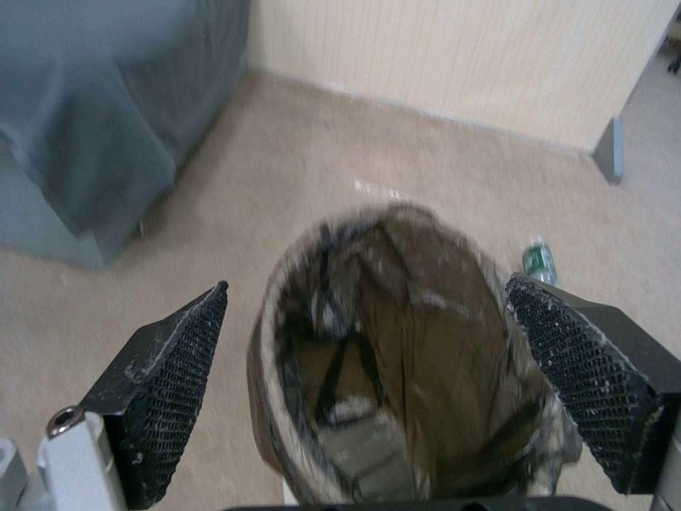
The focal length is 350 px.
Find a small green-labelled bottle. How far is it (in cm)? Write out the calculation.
Pixel: (540, 262)
Edge pixels: (523, 266), (553, 259)
Size in the image = sqrt((553 - 523)^2 + (266 - 259)^2) = 31 px
Real size ≈ 6.0 cm
Distance = focal length * real size / size in the image = 350 * 6.0 / 31 = 67.7 cm
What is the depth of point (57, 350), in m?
0.492
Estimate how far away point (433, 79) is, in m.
1.095
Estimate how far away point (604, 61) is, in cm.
101.0
